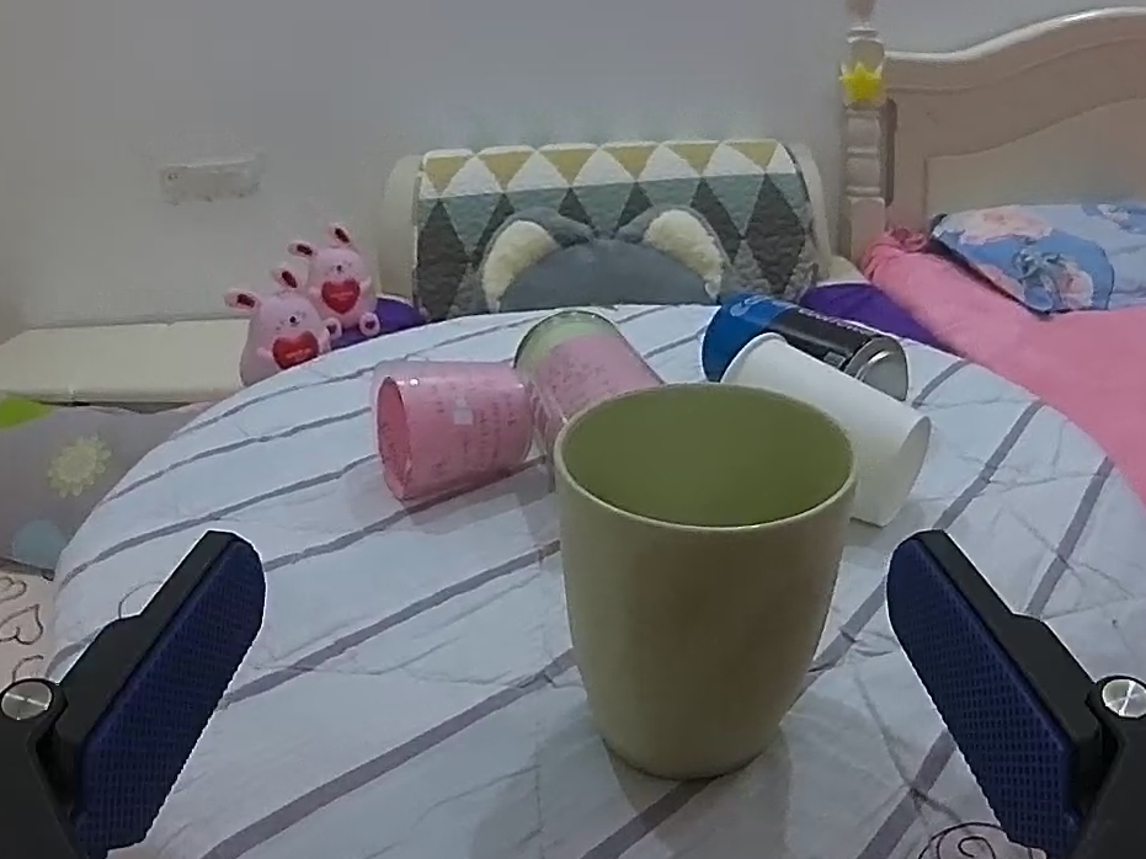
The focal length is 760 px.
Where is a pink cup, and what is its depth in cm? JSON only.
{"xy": [453, 428], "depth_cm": 34.8}
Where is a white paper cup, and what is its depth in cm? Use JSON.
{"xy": [891, 439], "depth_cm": 28.8}
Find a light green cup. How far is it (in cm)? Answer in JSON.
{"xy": [707, 500], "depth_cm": 22.4}
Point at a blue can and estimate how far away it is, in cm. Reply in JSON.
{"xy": [857, 350], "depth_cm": 36.1}
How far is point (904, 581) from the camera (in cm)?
10.1
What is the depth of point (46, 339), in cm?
147.4
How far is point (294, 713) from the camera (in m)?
0.217
